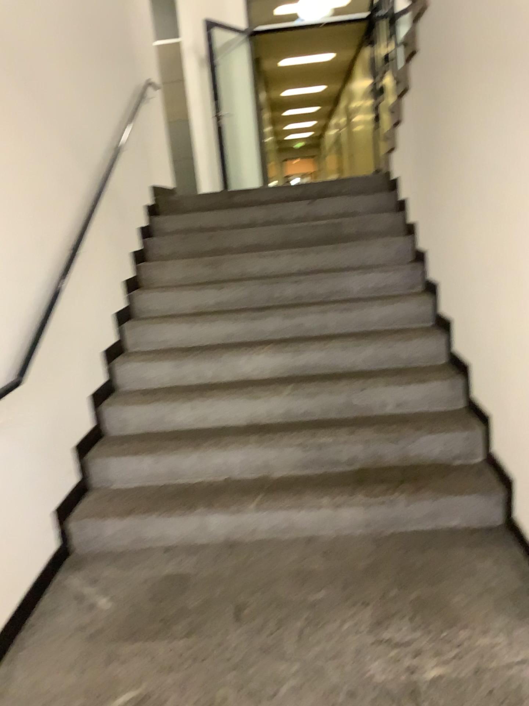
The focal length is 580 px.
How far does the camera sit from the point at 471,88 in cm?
241

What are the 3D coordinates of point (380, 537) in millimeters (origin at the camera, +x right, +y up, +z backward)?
(502, -826, -2504)

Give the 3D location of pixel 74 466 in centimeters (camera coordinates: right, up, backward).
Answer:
(-91, -58, -280)

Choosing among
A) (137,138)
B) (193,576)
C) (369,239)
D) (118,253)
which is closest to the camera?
(193,576)

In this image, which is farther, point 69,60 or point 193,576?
point 69,60

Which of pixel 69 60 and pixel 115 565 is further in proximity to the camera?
pixel 69 60

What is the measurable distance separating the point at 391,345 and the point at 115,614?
202 cm

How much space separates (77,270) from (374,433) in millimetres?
1736

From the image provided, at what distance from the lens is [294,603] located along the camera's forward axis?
2.13m

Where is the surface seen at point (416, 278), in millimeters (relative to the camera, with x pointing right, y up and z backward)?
(966, 421, -3684)

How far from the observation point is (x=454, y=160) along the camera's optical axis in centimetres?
273

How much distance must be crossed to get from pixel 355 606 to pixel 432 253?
205 cm

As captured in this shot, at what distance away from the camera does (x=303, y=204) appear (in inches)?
186

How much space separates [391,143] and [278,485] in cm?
280

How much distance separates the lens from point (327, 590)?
2.19 meters

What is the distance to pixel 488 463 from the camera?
2723 mm

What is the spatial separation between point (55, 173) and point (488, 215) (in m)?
1.99

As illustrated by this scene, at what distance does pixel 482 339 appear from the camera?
101 inches

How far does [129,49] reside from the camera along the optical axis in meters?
4.58

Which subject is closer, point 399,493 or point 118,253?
point 399,493

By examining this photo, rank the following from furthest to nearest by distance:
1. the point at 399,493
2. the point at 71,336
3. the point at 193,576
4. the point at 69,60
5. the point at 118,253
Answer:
1. the point at 118,253
2. the point at 69,60
3. the point at 71,336
4. the point at 399,493
5. the point at 193,576

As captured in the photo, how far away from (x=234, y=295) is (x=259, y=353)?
24.8 inches

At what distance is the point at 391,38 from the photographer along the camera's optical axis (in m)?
3.92
